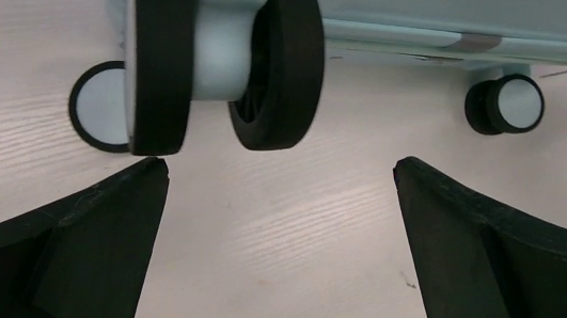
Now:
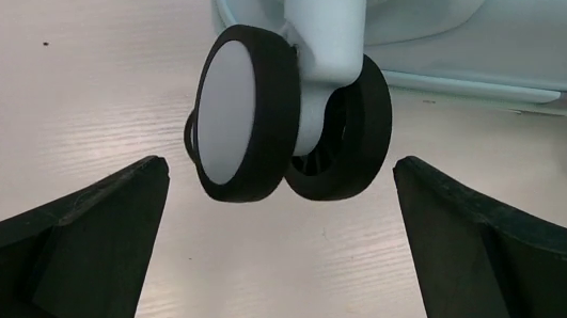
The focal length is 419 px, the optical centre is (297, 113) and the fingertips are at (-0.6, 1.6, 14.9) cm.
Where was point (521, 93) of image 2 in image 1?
[427, 36]
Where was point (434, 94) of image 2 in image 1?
[345, 42]
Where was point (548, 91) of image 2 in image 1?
[451, 33]
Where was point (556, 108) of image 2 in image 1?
[456, 51]
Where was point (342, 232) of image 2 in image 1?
[248, 202]
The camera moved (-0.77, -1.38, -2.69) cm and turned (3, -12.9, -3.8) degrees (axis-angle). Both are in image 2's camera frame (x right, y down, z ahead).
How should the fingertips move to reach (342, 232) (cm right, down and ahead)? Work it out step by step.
In image 1: (248, 202)
Lens distortion: small
Without the rotation = (248, 202) rotated by (-3, 12.9, 3.8) degrees = (336, 225)
Disparity in y = 225 - 232 = -7 px, too small to triangulate
Depth ~ 33.6 cm
Right of the camera = (x - centre x) * depth / focal length = (342 - 297) * 33.6 / 419 = 3.6 cm
Down from the camera = (y - centre y) * depth / focal length = (232 - 113) * 33.6 / 419 = 9.5 cm
Offset = (right, down, depth) - fingertips = (3.6, 9.5, 33.6) - (-0.6, 1.6, 14.9) = (4.2, 7.9, 18.7) cm
Would closing now pinch that exact spot? no
